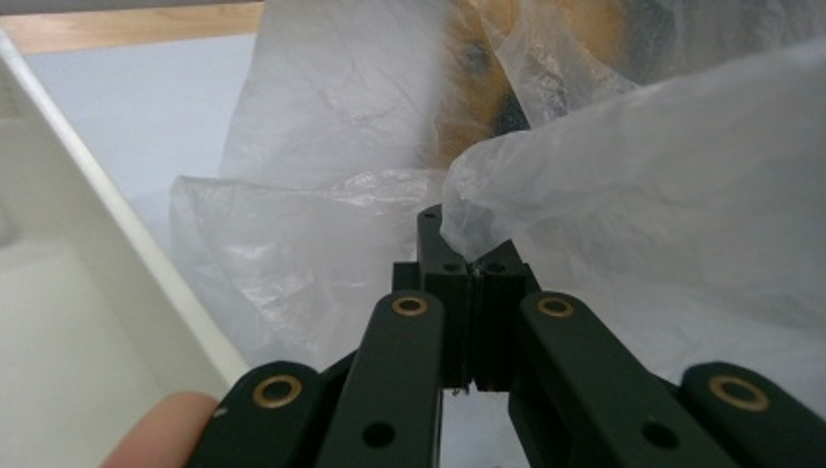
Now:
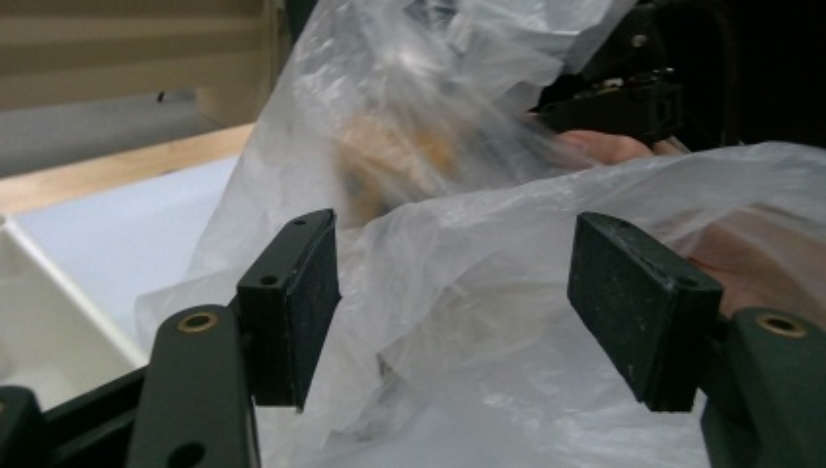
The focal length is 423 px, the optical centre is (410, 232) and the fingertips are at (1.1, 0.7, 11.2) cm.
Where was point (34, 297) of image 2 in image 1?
[35, 151]
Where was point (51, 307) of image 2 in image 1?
[52, 167]
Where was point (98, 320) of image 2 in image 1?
[110, 199]
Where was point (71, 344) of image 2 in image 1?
[77, 218]
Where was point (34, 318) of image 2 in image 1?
[38, 178]
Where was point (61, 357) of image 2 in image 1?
[70, 228]
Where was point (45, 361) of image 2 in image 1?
[54, 231]
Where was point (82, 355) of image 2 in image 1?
[93, 231]
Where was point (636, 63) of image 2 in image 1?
out of view
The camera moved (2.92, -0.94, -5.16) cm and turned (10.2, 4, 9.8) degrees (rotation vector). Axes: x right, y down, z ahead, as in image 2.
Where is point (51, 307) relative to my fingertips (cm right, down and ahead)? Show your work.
Same point in image 1: (52, 167)
Lens distortion: small
Without the rotation = (52, 167) rotated by (-10.2, -4, -9.8) degrees = (-2, 309)
Shift in x = -2 - 51 = -53 px
Pixels from centre = -2 - 410 = -412 px
Depth = (focal length · move right - pixels from centre · move ahead) / shift = (423 · 2.92 - (-412) · (-5.16)) / (-53) = (1235.16 - 2125.92) / (-53) = -890.76 / (-53) = 16.8 cm
Right of the camera = (x - centre x) · depth / focal length = (51 - 410) · 16.8 / 423 = -14.3 cm
Down from the camera = (y - centre y) · depth / focal length = (307 - 232) · 16.8 / 423 = 3.0 cm
From the fingertips = (right, down, depth) - fingertips = (-14.3, 3.0, 16.8) - (1.1, 0.7, 11.2) = (-15.4, 2.3, 5.6) cm
If I closed now, would that point be between the fingertips? no
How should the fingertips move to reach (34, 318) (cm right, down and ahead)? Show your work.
Same point in image 1: (38, 178)
Lens distortion: small
Without the rotation = (38, 178) rotated by (-10.2, -4, -9.8) degrees = (-18, 324)
Shift in x = -18 - 34 = -52 px
Pixels from centre = -18 - 410 = -428 px
Depth = (focal length · move right - pixels from centre · move ahead) / shift = (423 · 2.92 - (-428) · (-5.16)) / (-52) = (1235.16 - 2208.48) / (-52) = -973.32 / (-52) = 18.7 cm
Right of the camera ≈ -16.8 cm
Down from the camera ≈ 3.8 cm
From the fingertips = (right, down, depth) - fingertips = (-16.8, 3.8, 18.7) - (1.1, 0.7, 11.2) = (-17.9, 3.1, 7.5) cm
If I closed now, would that point be between the fingertips? no
